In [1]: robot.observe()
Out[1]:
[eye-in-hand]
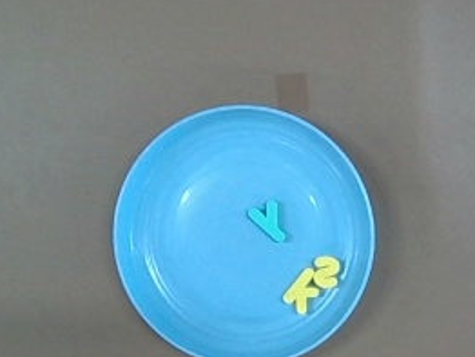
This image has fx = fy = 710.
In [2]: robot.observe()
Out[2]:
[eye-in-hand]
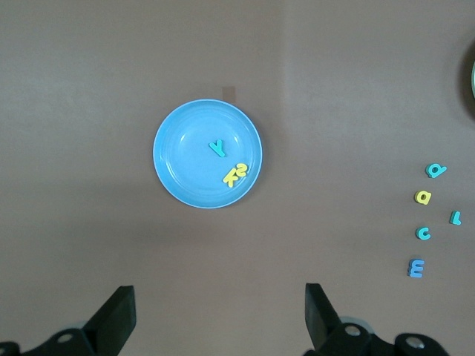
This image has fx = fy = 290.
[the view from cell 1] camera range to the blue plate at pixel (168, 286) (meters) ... 0.56
